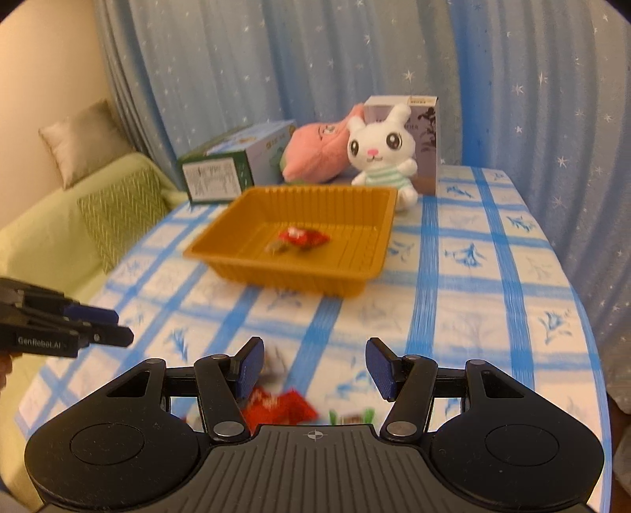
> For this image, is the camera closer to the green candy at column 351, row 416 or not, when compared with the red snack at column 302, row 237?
Yes.
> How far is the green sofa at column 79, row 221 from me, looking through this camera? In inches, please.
39.5 in.
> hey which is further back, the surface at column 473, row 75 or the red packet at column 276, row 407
The surface at column 473, row 75.
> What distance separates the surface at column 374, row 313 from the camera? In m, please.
0.346 m.
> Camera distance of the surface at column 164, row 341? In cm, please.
36.2 cm.
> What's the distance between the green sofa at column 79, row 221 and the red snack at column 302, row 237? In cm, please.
120.3 cm.
